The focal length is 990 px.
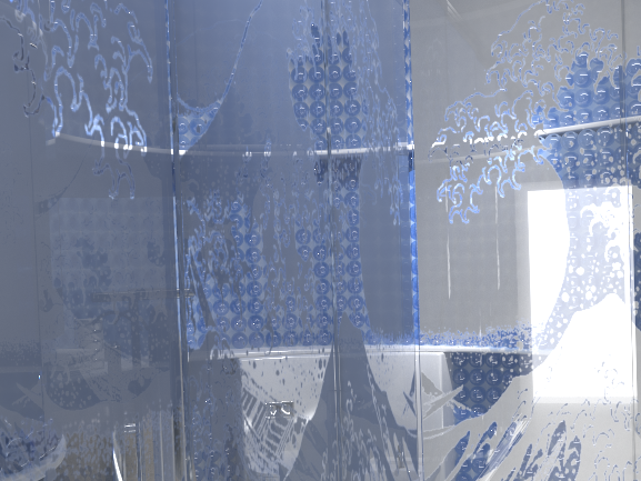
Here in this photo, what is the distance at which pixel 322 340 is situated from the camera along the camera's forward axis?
10.4 ft

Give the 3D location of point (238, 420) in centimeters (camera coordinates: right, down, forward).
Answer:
(-21, 46, 250)

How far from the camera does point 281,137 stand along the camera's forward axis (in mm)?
2888

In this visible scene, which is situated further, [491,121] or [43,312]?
[491,121]

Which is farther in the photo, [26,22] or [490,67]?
[490,67]

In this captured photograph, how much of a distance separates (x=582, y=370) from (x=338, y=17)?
5.71ft

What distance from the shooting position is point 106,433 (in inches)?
76.6

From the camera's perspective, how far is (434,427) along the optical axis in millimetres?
4173

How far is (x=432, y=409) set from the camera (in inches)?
164

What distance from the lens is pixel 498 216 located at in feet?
13.5

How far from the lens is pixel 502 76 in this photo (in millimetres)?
4103

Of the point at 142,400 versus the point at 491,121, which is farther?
the point at 491,121

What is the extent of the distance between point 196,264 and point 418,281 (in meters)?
2.02

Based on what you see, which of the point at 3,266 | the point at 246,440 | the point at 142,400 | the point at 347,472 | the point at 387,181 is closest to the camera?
the point at 3,266

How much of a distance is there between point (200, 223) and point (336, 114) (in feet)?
3.60

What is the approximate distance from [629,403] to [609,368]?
16cm

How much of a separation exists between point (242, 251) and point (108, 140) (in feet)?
2.13

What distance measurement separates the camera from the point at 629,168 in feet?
13.0

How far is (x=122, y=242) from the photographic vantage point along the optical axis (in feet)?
6.72

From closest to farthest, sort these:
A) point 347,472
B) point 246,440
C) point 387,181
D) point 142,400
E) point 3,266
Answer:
point 3,266 → point 142,400 → point 246,440 → point 347,472 → point 387,181

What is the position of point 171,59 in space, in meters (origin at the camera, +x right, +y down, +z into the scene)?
(-0.34, -0.41, 2.27)

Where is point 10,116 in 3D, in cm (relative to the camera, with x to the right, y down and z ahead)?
(-53, -21, 172)

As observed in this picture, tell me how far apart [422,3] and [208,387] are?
241cm
